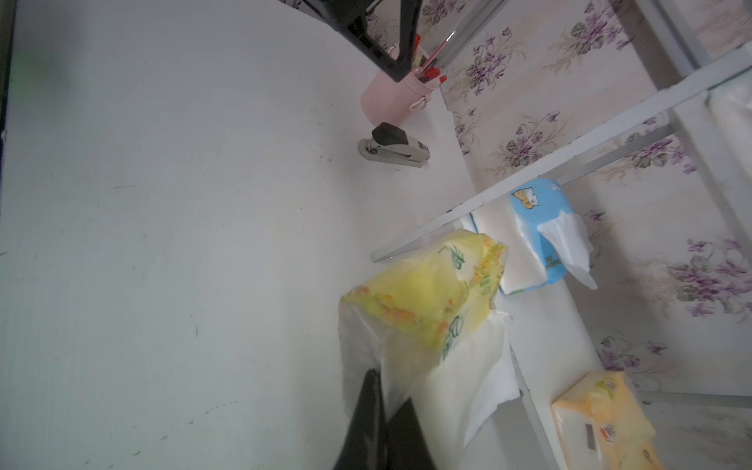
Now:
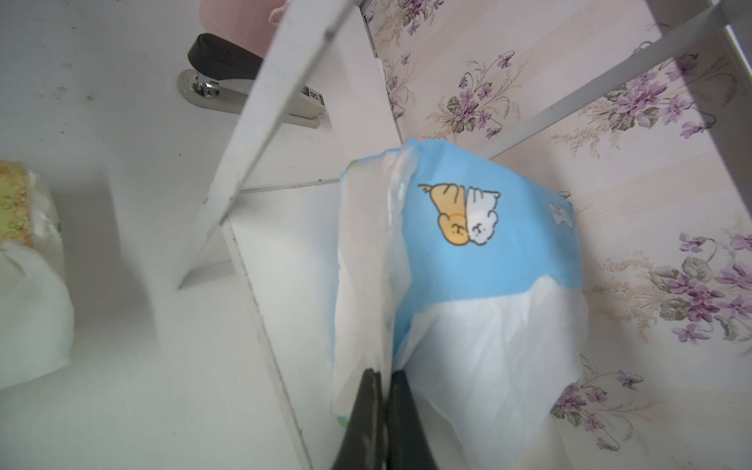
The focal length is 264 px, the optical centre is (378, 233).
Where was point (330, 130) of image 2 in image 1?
[428, 167]
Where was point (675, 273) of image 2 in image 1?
[685, 267]
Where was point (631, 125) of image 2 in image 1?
[648, 164]
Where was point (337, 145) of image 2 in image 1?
[433, 178]
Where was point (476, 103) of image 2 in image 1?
[530, 146]
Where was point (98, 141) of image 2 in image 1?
[335, 182]
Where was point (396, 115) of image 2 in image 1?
[464, 152]
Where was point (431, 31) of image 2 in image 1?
[493, 93]
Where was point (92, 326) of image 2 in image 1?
[347, 274]
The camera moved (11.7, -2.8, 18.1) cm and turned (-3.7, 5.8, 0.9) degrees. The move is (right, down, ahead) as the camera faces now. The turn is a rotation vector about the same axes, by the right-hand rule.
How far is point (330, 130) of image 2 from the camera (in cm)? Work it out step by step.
Same point in image 1: (428, 167)
Lens distortion: small
Corrected for the turn = (428, 167) rotated by (3.7, -5.8, -0.9) degrees = (400, 149)
Shift in x = 400 − 330 = 70 px
Pixels from centre = 400 − 378 = 22 px
Depth = (focal length × move right − pixels from centre × move ahead) ÷ shift = (264 × 11.7 − 22 × 18.1) ÷ 70 = (3088.8 − 398.2) ÷ 70 = 2690.6 ÷ 70 = 38.4 cm
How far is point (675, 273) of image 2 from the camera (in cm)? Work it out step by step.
Same point in image 1: (685, 267)
Lens distortion: small
Corrected for the turn = (685, 267) rotated by (3.7, -5.8, -0.9) degrees = (628, 243)
Shift in x = 628 − 675 = -47 px
Pixels from centre = 628 − 378 = 250 px
Depth = (focal length × move right − pixels from centre × move ahead) ÷ shift = (264 × 11.7 − 250 × 18.1) ÷ (-47) = (3088.8 − 4525) ÷ (-47) = -1436.2 ÷ (-47) = 30.6 cm
